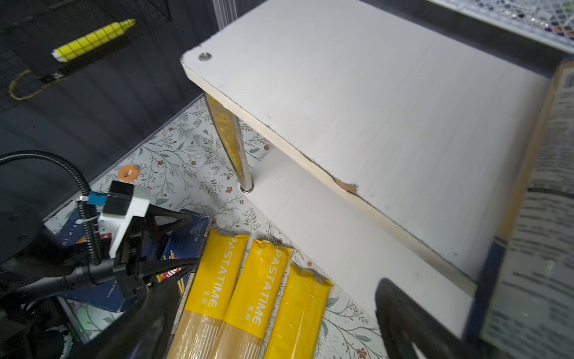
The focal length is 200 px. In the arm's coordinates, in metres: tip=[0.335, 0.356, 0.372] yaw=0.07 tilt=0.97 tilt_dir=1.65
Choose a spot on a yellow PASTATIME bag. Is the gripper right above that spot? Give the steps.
Yellow PASTATIME bag: pixel (308, 288)
Where the gripper would land: (276, 292)
Offset right in the image ≈ 0.061 m
Offset up in the image ≈ 0.006 m
Image right, in the arm's axes = (cos(yaw), sin(yaw)) = (cos(0.07), sin(0.07)) = (0.998, 0.070)
Image up, in the arm's axes = (-sin(yaw), cos(yaw)) = (-0.070, 0.998)
Move = offset right × image right + offset up × image up = 0.061 × (0.998, 0.070) + 0.006 × (-0.070, 0.998) = (0.060, 0.010) m
New position = tip + move = (0.335, 0.356) + (0.060, 0.010) = (0.395, 0.366) m
Distance to move = √(0.060² + 0.010²) = 0.061 m
Lined up (within 0.02 m)? 0.061 ≥ 0.02, so no
